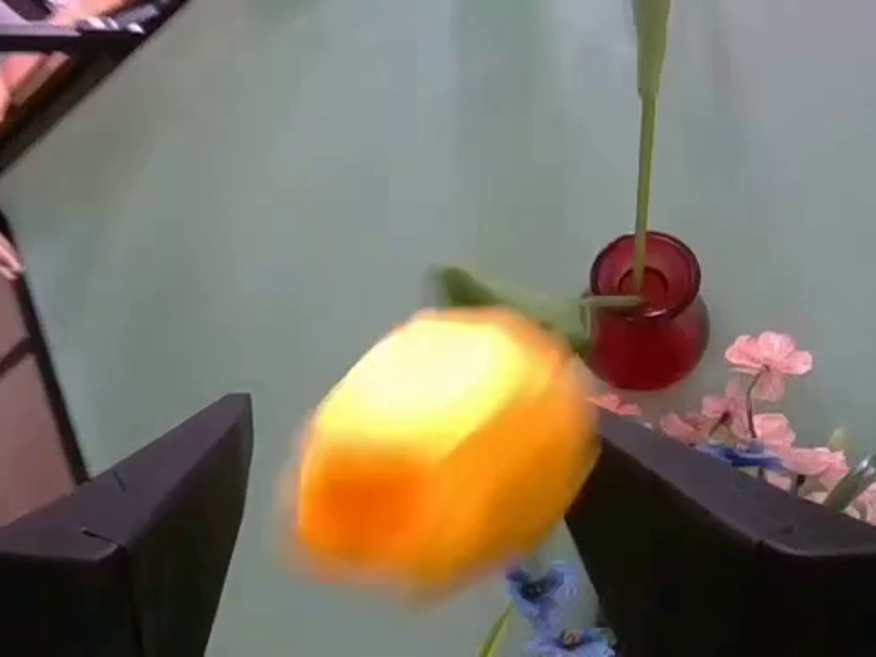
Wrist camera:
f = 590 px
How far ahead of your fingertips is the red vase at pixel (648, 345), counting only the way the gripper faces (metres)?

0.163 metres

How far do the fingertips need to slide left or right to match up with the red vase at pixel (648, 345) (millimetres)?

127 millimetres right

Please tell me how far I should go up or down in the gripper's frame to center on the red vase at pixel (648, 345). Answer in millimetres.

52 millimetres down

